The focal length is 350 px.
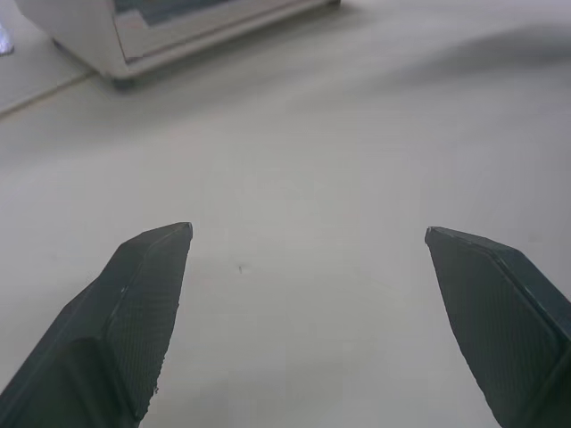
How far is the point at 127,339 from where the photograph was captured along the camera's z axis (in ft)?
0.21

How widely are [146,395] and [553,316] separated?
7.6cm

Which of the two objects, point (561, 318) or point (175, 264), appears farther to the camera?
point (175, 264)

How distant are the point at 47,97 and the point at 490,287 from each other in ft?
1.12

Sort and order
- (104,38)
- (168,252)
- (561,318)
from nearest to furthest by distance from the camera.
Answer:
1. (561,318)
2. (168,252)
3. (104,38)

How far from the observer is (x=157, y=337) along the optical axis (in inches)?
2.93

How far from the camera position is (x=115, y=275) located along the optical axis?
6.7 cm

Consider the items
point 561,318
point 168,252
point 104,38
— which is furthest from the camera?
point 104,38

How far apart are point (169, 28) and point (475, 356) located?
0.29 metres

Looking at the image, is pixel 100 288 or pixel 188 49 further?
pixel 188 49

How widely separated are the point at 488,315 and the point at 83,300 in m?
0.08

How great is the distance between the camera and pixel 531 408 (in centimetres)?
6.1

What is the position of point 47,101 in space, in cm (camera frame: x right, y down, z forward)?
(-19.6, -9.4, 28.6)

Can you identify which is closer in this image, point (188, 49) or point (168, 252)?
point (168, 252)

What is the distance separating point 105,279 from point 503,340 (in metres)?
0.08

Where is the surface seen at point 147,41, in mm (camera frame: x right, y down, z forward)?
(-104, -131, 263)

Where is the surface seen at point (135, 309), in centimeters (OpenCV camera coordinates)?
(-2.8, 1.8, 6.5)

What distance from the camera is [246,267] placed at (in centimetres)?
14.9

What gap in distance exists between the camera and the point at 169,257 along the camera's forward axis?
85mm

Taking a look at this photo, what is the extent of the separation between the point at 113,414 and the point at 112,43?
0.26m

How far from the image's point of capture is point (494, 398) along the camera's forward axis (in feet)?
0.23

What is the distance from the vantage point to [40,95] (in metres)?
0.29

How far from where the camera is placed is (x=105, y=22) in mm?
237
